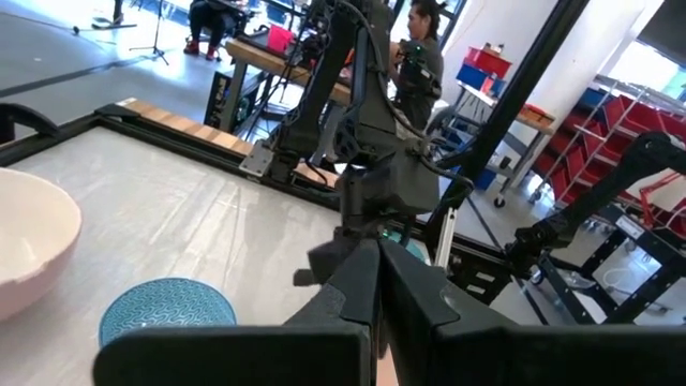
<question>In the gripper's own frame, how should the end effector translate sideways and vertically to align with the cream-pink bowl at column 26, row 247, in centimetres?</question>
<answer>Go 34.3 cm to the left and 11.5 cm down.</answer>
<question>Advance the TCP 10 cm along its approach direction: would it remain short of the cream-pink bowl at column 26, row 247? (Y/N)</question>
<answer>Y</answer>
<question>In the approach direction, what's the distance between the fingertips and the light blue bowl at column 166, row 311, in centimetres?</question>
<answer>19.8 cm in the pointing direction.</answer>
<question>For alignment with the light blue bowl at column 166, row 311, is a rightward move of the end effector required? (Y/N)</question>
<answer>N</answer>
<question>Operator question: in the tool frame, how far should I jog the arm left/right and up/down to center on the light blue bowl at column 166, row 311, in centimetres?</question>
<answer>In the gripper's frame, pointing the fingers straight at the light blue bowl at column 166, row 311 calls for a shift of 19.7 cm to the left and 17.8 cm down.</answer>
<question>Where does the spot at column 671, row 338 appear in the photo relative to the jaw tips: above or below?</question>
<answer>In the photo, the spot at column 671, row 338 is below the jaw tips.</answer>
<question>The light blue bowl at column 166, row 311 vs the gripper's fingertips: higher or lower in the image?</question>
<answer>In the image, the light blue bowl at column 166, row 311 appears lower than the gripper's fingertips.</answer>
